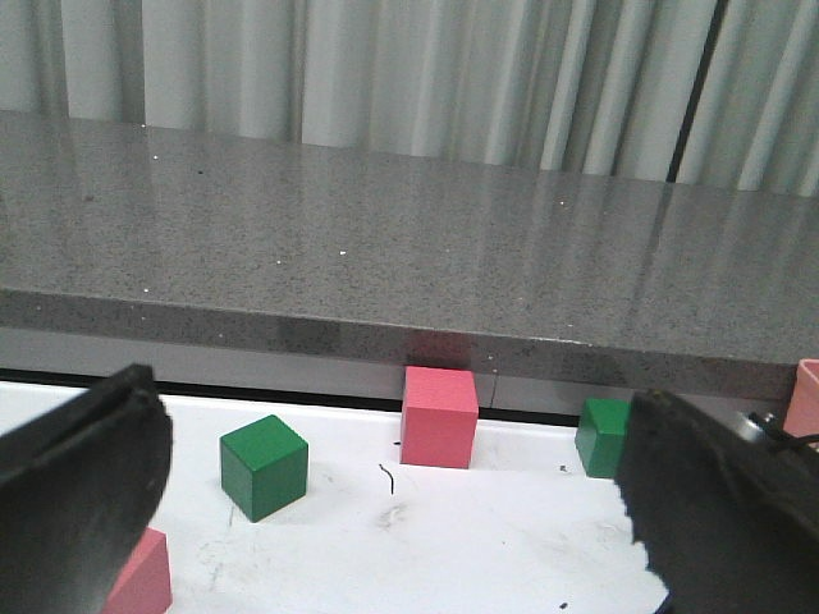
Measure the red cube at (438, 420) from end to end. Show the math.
Real size: about 8.1 cm
Opposite edges: (435, 466), (443, 370)
Apparent size = sqrt((443 - 435)^2 + (466 - 370)^2) = 96 px
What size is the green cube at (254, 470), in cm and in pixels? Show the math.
Real size: about 7.3 cm
Opposite edges: (223, 486), (307, 445)
Apparent size = sqrt((307 - 223)^2 + (486 - 445)^2) = 93 px
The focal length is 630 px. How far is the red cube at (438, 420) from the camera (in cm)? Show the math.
Distance = focal length * real size / apparent size = 630 * 8.1 / 96 = 53.2 cm
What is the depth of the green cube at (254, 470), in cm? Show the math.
Distance = focal length * real size / apparent size = 630 * 7.3 / 93 = 49.5 cm
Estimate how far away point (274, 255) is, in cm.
66.7
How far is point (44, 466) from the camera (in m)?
0.066
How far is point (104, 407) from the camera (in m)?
0.077
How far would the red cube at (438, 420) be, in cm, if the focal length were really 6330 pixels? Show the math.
Distance = focal length * real size / apparent size = 6330 * 8.1 / 96 = 534.1 cm
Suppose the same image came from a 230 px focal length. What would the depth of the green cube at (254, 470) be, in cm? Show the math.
Distance = focal length * real size / apparent size = 230 * 7.3 / 93 = 18.1 cm
